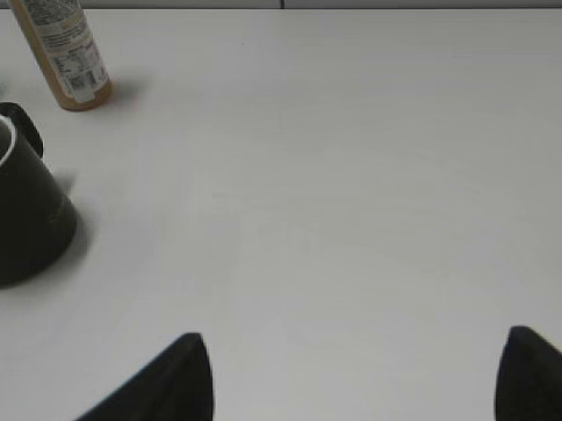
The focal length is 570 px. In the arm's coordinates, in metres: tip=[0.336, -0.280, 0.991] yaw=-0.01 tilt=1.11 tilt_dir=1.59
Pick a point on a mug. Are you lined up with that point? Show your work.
Mug: at (19, 216)
Spot straight below the gripper: below the picture
Error right in the picture ≈ -0.220 m
Error up in the picture ≈ 0.199 m
Picture right, in the arm's axes = (cos(yaw), sin(yaw)) = (cos(-0.01), sin(-0.01)) = (1.000, -0.010)
Picture up, in the arm's axes = (-sin(yaw), cos(yaw)) = (0.010, 1.000)
Move = error right × picture right + error up × picture up = -0.220 × (1.000, -0.010) + 0.199 × (0.010, 1.000) = (-0.218, 0.201) m
Goal = tip + move = (0.336, -0.280) + (-0.218, 0.201) = (0.118, -0.079) m
Distance to move = √((-0.218)² + 0.201²) = 0.297 m
Lined up (within 0.02 m)? 0.297 ≥ 0.02, so no
